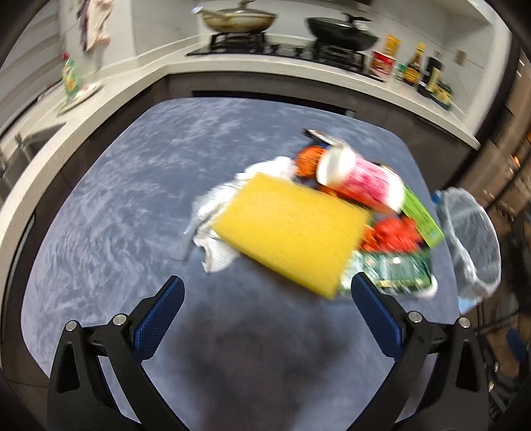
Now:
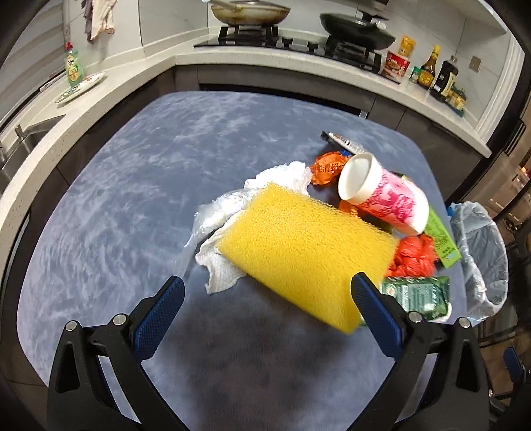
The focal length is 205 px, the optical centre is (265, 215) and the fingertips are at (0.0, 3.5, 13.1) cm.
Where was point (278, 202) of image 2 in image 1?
[265, 190]
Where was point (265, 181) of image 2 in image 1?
[254, 173]
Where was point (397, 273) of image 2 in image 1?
[377, 248]
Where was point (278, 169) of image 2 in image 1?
[265, 163]
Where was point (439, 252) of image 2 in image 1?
[422, 233]
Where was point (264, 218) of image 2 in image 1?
[252, 201]
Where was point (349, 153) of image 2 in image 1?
[330, 146]
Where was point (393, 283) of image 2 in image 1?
[372, 255]
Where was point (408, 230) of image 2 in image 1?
[384, 209]
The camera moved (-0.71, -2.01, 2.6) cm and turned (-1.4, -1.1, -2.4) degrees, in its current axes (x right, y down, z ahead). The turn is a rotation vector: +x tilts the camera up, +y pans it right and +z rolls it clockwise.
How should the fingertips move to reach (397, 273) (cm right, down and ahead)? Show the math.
Same point in image 1: (377, 248)
Lens distortion: too large to triangulate
Depth by eye ≈ 17.4 cm
Right of the camera ≈ 13.6 cm
Down from the camera ≈ 6.0 cm
From the fingertips = (right, down, depth) − fingertips = (13.6, 6.0, 17.4) − (0.0, 3.5, 13.1) = (13.6, 2.5, 4.3) cm
If I closed now, would that point be between the fingertips? no
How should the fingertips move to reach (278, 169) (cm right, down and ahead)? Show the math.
Same point in image 1: (265, 163)
Lens distortion: too large to triangulate
Depth by eye ≈ 23.0 cm
Right of the camera = (x − centre x) × depth ÷ focal length = (278 − 265) × 23.0 ÷ 205 = 1.5 cm
Down from the camera = (y − centre y) × depth ÷ focal length = (169 − 215) × 23.0 ÷ 205 = -5.2 cm
From the fingertips = (right, down, depth) − fingertips = (1.5, -5.2, 23.0) − (0.0, 3.5, 13.1) = (1.5, -8.7, 9.9) cm
If I closed now, would that point be between the fingertips? no
